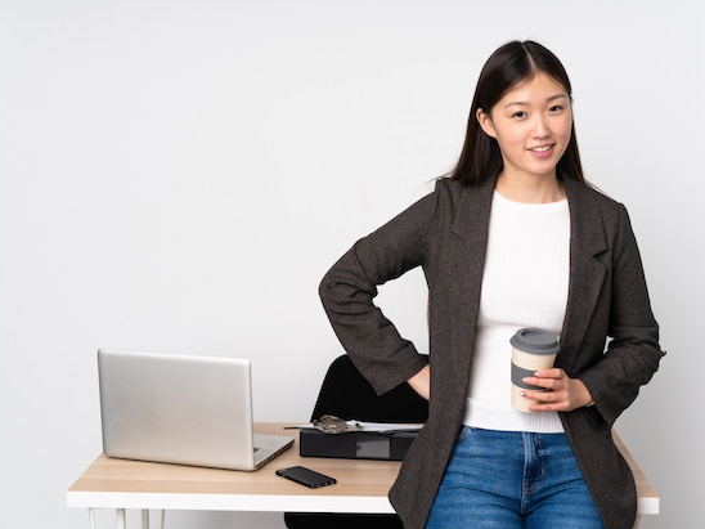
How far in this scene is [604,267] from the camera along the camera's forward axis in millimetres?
2279

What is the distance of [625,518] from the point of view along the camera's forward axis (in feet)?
7.42

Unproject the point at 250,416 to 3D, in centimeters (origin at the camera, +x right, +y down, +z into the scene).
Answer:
(-24, 36, 245)

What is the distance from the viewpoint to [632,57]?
3.69 m

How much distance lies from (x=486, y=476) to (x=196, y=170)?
6.42ft

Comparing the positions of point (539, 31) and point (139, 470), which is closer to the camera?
point (139, 470)

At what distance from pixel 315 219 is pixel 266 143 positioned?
33cm

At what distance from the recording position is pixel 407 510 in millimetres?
2289

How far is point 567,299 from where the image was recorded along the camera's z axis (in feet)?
7.41

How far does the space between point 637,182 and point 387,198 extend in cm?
91

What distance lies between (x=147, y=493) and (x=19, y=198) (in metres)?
1.80

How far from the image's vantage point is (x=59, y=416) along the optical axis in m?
3.91

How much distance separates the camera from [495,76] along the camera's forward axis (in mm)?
2273

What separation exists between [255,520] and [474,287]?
202 centimetres

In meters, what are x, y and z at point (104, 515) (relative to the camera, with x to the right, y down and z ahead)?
(-0.95, 0.96, 3.98)

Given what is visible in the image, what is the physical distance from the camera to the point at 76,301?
384 centimetres

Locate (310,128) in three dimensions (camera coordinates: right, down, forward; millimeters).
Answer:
(-151, -493, 3747)

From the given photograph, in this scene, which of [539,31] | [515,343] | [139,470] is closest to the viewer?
[515,343]

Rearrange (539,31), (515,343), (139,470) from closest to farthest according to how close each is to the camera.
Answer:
(515,343) < (139,470) < (539,31)

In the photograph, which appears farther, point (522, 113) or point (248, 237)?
point (248, 237)

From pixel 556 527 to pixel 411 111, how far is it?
6.29 feet

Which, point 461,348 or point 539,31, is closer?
point 461,348

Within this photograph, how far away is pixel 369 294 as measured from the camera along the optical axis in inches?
97.3
